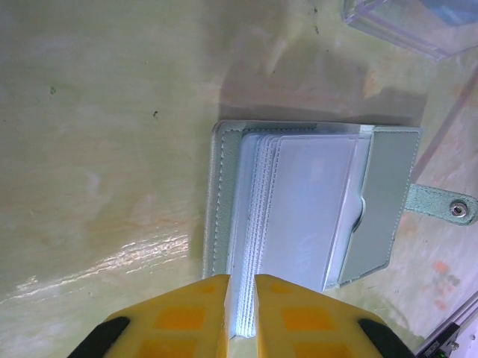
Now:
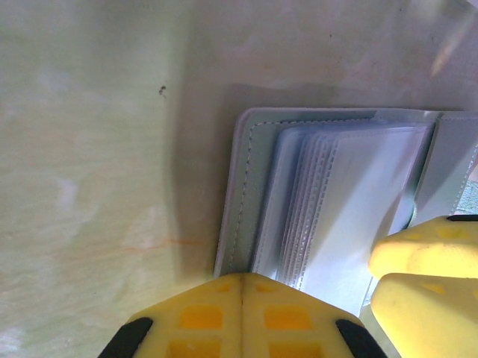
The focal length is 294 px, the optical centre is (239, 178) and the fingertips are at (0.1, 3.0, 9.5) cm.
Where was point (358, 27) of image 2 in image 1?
[295, 66]
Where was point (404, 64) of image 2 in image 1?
[337, 89]
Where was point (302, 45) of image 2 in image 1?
[253, 80]
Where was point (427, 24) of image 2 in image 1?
[353, 59]
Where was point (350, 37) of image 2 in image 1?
[289, 72]
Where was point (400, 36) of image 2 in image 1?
[331, 69]
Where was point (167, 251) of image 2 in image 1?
[161, 228]
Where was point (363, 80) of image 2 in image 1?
[304, 102]
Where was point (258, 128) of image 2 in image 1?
[228, 134]
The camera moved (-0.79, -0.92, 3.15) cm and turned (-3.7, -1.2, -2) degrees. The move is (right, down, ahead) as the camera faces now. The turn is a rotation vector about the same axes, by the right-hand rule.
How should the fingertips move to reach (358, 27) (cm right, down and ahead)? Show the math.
Same point in image 1: (295, 66)
Lens distortion: small
With the camera's turn undone = (295, 66) rotated by (3.7, 1.2, 2) degrees = (307, 45)
Parallax in x = 307 − 358 = -51 px
Pixels from centre = 307 − 239 = 68 px
Depth = (focal length × move right − pixels from centre × move ahead) ÷ parallax = (294 × (-0.79) − 68 × 3.15) ÷ (-51) = (-232.26 − 214.2) ÷ (-51) = -446.46 ÷ (-51) = 8.8 cm
Right of the camera = (x − centre x) × depth ÷ focal length = (358 − 239) × 8.8 ÷ 294 = 3.6 cm
Down from the camera = (y − centre y) × depth ÷ focal length = (27 − 178) × 8.8 ÷ 294 = -4.5 cm
From the fingertips = (right, down, depth) − fingertips = (3.6, -4.5, 8.8) − (0.1, 3.0, 9.5) = (3.5, -7.5, -0.7) cm
Between the fingers? no
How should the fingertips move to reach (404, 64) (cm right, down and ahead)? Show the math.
Same point in image 1: (337, 89)
Lens distortion: small
With the camera's turn undone = (337, 89) rotated by (3.7, 1.2, 2) degrees = (350, 71)
Parallax in x = 350 − 404 = -54 px
Pixels from centre = 350 − 239 = 111 px
Depth = (focal length × move right − pixels from centre × move ahead) ÷ parallax = (294 × (-0.79) − 111 × 3.15) ÷ (-54) = (-232.26 − 349.65) ÷ (-54) = -581.91 ÷ (-54) = 10.8 cm
Right of the camera = (x − centre x) × depth ÷ focal length = (404 − 239) × 10.8 ÷ 294 = 6.1 cm
Down from the camera = (y − centre y) × depth ÷ focal length = (64 − 178) × 10.8 ÷ 294 = -4.2 cm
From the fingertips = (right, down, depth) − fingertips = (6.1, -4.2, 10.8) − (0.1, 3.0, 9.5) = (6.0, -7.2, 1.3) cm
Between the fingers? no
